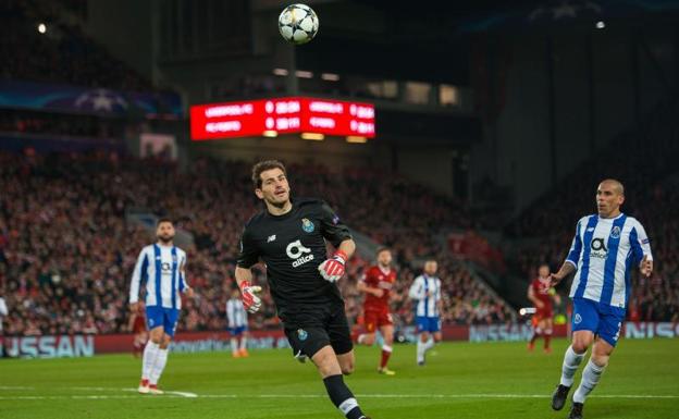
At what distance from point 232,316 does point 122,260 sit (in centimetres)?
753

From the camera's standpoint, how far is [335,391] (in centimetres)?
1185

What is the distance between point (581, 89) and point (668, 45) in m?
4.67

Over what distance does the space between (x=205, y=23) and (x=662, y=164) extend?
21070 millimetres

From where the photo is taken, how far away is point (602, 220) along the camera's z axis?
1448 centimetres

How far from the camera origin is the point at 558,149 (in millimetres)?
64312

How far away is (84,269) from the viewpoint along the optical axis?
1673 inches

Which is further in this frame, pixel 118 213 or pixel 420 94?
pixel 420 94

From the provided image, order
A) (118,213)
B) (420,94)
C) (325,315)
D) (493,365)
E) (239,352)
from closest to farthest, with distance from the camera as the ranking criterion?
(325,315)
(493,365)
(239,352)
(118,213)
(420,94)

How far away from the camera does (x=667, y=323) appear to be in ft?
148

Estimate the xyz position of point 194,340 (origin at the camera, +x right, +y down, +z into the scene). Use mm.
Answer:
(-4689, 4215, 42062)

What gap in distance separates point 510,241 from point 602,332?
47.0 m

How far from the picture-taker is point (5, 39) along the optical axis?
168 ft

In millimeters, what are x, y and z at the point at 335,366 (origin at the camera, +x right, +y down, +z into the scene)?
(-35, 1444, 12008)

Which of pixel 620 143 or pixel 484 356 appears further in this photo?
pixel 620 143

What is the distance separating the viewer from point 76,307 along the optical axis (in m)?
40.5

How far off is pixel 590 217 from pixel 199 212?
121 ft

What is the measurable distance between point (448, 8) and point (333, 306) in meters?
49.0

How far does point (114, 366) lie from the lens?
102ft

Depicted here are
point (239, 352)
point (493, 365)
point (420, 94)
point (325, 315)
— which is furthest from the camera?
point (420, 94)

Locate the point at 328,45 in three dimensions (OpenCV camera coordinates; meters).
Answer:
(-0.49, -7.10, 56.31)

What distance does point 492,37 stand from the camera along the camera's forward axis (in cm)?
6250

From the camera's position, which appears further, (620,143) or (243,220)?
(620,143)
